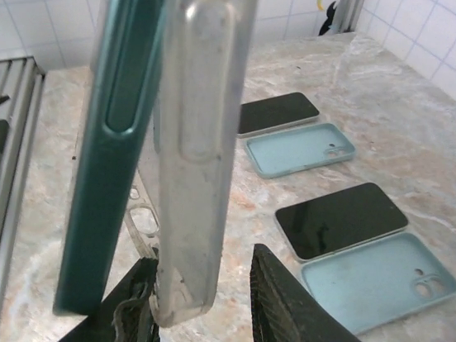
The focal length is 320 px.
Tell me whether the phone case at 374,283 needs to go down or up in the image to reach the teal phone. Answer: Up
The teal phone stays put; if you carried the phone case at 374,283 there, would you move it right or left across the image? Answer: Left
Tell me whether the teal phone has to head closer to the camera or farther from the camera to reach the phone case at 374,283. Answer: Farther
